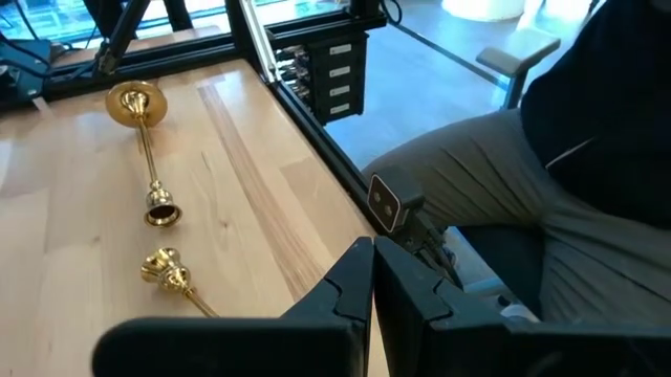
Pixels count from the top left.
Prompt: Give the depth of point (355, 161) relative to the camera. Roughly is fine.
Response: 64 in

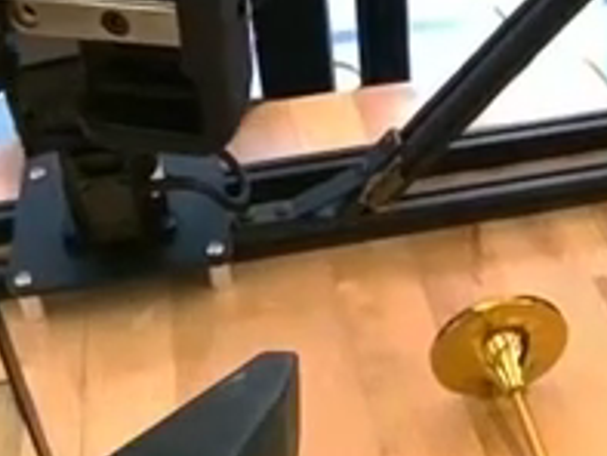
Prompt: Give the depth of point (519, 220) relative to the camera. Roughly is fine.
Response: 24 in

